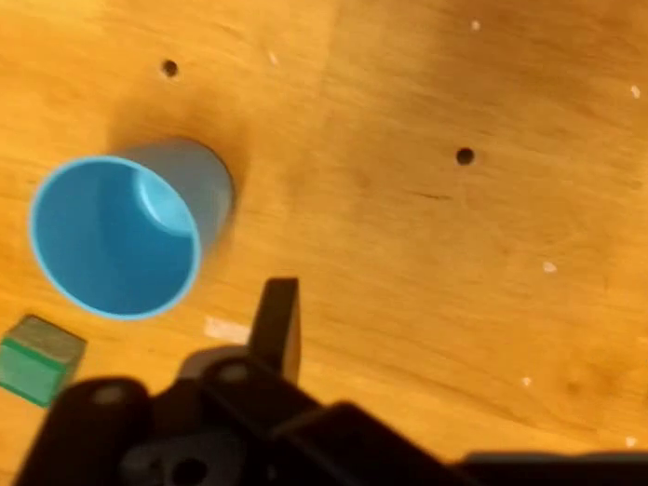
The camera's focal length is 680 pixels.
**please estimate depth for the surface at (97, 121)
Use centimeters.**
39.1

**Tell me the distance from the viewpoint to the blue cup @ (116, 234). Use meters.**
0.366

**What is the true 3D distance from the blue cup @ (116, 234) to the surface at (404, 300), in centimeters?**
16.1

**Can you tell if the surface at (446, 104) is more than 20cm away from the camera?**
Yep.

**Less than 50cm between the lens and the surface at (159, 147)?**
Yep.

